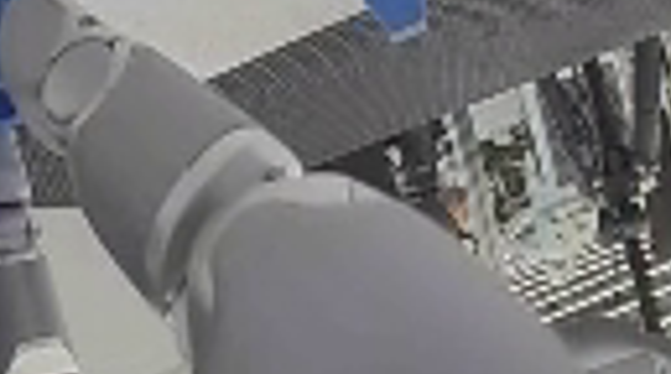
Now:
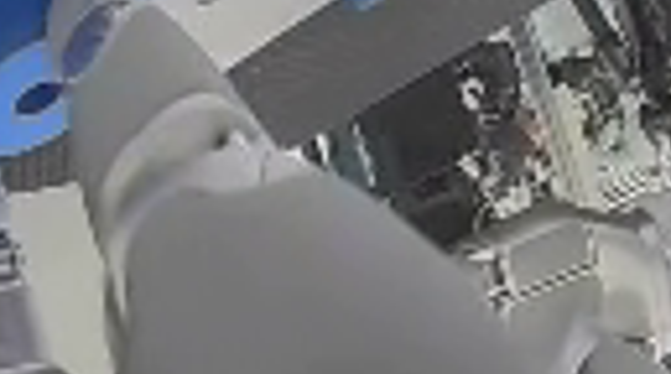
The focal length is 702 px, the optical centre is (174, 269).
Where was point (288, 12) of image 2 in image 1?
[289, 25]
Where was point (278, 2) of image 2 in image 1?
[275, 5]
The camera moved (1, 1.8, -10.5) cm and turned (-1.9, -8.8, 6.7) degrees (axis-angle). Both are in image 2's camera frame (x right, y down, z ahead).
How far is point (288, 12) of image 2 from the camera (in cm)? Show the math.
In image 1: (289, 25)
Lens distortion: too large to triangulate
Depth ≈ 34.5 cm
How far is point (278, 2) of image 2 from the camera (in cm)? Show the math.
In image 1: (275, 5)
Lens distortion: too large to triangulate
Depth ≈ 32.4 cm
